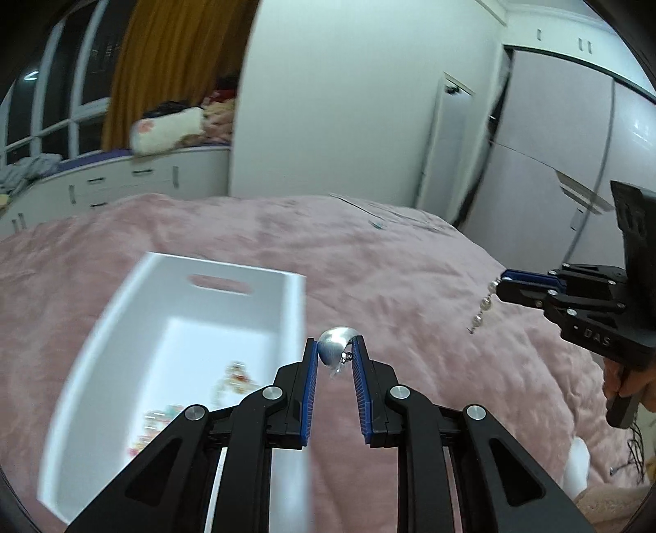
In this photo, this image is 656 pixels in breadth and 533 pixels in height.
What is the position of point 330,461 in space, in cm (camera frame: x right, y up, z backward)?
(0.0, -17.8, -20.6)

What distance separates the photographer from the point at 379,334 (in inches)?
14.49

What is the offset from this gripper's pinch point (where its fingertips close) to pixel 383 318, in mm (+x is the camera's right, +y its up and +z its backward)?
(86, -23, -269)

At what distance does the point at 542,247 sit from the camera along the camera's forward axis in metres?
1.225

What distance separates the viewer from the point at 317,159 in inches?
46.62

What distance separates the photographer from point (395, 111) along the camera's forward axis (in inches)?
46.29

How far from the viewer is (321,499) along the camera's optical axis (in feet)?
0.556

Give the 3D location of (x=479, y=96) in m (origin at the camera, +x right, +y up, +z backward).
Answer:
(1.136, 1.424, -1.268)

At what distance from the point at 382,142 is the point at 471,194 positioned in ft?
3.166

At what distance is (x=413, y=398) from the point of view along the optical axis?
0.073m

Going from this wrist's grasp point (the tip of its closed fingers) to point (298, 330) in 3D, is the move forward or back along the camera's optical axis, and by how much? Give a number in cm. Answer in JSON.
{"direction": "forward", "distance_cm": 7.9}

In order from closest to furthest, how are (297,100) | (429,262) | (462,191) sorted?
1. (429,262)
2. (297,100)
3. (462,191)

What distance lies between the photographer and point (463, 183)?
169.2 centimetres

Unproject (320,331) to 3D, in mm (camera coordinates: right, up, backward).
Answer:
(-14, -68, -347)

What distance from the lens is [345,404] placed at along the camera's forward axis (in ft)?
0.864

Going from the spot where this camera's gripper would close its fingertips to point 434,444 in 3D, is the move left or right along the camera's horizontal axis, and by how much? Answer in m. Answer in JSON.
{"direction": "right", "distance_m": 0.028}

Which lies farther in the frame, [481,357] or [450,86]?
[450,86]

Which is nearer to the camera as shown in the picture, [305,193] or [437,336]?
[437,336]

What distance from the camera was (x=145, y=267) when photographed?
21.6 centimetres

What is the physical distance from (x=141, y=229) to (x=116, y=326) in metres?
0.320

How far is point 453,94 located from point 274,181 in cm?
137.2

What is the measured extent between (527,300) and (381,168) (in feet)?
4.691

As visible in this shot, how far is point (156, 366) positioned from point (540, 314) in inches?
29.34

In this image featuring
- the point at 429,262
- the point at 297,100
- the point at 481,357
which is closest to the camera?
the point at 481,357

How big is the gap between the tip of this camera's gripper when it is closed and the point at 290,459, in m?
0.075

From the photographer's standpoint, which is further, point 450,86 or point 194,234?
point 450,86

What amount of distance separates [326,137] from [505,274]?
121.7cm
